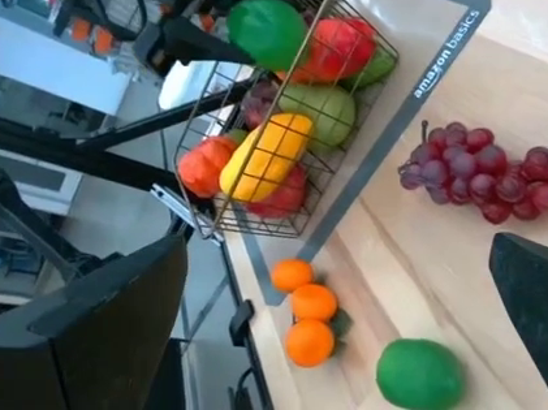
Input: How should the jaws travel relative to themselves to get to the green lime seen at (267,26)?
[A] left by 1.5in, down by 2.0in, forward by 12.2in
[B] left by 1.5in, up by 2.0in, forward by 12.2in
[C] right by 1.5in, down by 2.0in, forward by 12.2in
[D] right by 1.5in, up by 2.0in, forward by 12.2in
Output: [B]
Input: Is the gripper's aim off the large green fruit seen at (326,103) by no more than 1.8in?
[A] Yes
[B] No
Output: [A]
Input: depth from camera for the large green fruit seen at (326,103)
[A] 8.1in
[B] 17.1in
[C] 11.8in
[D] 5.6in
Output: [B]
